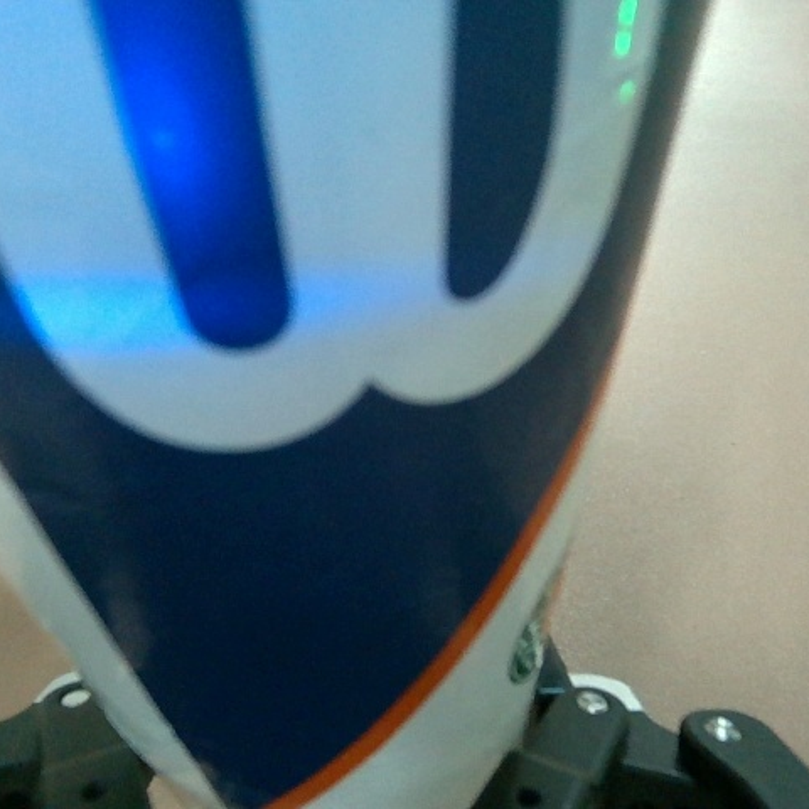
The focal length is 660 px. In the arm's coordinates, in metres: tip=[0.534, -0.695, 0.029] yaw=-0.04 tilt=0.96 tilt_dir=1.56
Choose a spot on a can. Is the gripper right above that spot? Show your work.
Can: pixel (321, 422)
Going straight down, the gripper lands at: (363, 713)
Gap right in the image ~ 0.010 m, ignoring height (the point only appears left of the landing spot because of the viewpoint)
Gap up in the image ~ -0.044 m, ignoring height (the point only appears above the landing spot because of the viewpoint)
Image right, in the arm's axes = (cos(yaw), sin(yaw)) = (cos(-0.04), sin(-0.04)) = (0.999, -0.040)
Image up, in the arm's axes = (-sin(yaw), cos(yaw)) = (0.040, 0.999)
Move = gap right * image right + gap up * image up = 0.010 * (0.999, -0.040) + (-0.044) * (0.040, 0.999) = (0.008, -0.044) m
New position = tip + move = (0.534, -0.695) + (0.008, -0.044) = (0.542, -0.739) m
Length of the move = sqrt(0.008**2 + (-0.044)**2) = 0.045 m
Lined up (within 0.02 m)? 0.045 >= 0.02, so no
